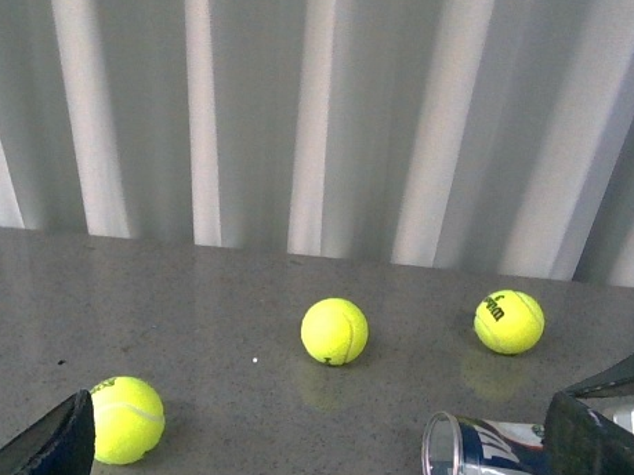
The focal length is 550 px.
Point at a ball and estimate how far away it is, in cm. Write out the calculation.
Location: (508, 319)
Edge pixels: (508, 290), (508, 354)
Span in the image = 354 - 290 = 64 px
Actual span ~ 6.7 cm
Depth = focal length * actual span / span in the image = 550 * 6.7 / 64 = 57.6 cm
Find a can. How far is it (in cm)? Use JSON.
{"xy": [484, 467], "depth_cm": 36.4}
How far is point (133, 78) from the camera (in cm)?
67.0
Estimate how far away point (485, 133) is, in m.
0.655
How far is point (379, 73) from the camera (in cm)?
63.7
